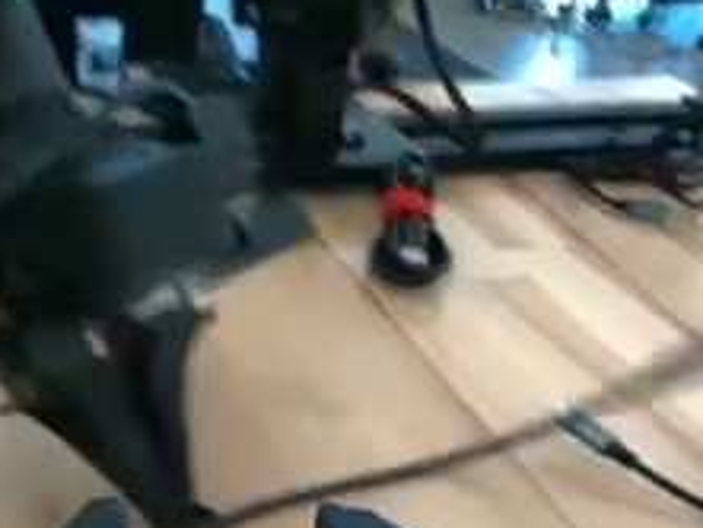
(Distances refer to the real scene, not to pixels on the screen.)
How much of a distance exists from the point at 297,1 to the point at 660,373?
271 mm

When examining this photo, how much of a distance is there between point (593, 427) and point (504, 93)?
0.428 meters

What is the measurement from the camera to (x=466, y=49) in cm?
401.1

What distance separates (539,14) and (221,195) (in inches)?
173.72

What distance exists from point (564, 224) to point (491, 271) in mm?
91

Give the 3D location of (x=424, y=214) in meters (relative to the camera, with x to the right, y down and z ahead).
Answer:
(0.036, -0.026, 0.587)

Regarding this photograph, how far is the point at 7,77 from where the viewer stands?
0.312 meters

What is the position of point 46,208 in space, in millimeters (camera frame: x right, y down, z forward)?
(-88, -16, 290)

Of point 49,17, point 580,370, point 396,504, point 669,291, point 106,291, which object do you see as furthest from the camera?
point 49,17

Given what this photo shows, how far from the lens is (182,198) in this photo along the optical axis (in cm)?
30.0

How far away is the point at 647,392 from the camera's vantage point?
1.619 ft

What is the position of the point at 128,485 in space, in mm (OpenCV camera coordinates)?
(-76, 76, 343)

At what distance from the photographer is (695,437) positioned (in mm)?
467

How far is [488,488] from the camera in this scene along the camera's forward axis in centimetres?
41.1

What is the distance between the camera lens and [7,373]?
319 mm

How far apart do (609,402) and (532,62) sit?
3.566 m

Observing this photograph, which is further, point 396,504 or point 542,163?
point 542,163

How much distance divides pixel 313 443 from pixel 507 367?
0.385 ft

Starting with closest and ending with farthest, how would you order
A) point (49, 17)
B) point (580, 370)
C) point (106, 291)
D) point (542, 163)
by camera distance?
point (106, 291), point (580, 370), point (542, 163), point (49, 17)

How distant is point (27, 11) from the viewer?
0.327 m

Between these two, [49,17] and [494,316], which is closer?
[494,316]

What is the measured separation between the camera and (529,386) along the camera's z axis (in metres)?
0.483

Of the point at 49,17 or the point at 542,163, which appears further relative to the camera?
the point at 49,17
